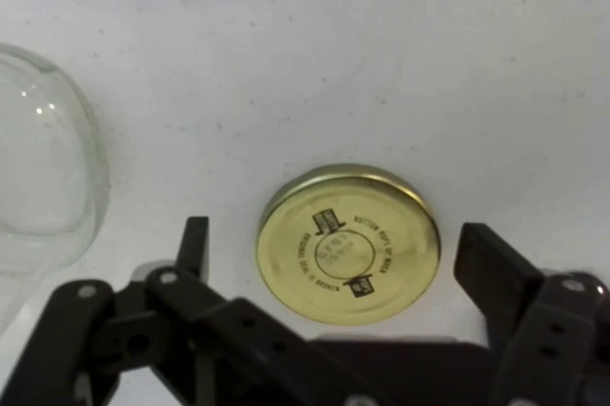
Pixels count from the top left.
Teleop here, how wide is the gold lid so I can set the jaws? Somewhere near 0.065 m.
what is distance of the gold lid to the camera Depth: 0.164 m.
